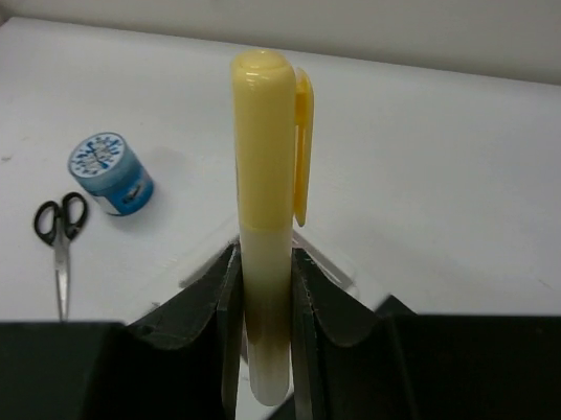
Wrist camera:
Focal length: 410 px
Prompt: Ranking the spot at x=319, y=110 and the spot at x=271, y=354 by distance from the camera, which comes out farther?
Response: The spot at x=319, y=110.

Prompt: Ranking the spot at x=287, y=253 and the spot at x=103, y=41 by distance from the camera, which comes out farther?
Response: The spot at x=103, y=41.

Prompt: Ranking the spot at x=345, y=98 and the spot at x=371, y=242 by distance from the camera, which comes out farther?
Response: The spot at x=345, y=98.

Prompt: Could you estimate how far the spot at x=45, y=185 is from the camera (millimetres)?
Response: 501 mm.

